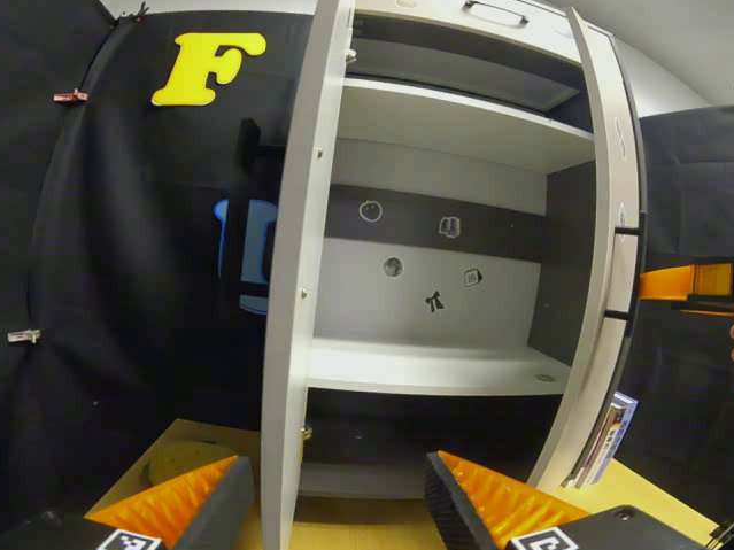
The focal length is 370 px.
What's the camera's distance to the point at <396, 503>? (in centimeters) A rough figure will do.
56 cm
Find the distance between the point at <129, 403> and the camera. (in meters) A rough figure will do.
0.74 m
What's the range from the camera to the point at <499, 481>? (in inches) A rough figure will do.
4 in
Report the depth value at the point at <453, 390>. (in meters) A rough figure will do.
0.45 m
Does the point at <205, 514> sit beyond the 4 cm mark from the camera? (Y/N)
Y
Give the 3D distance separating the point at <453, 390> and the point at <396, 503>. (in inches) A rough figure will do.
13 in
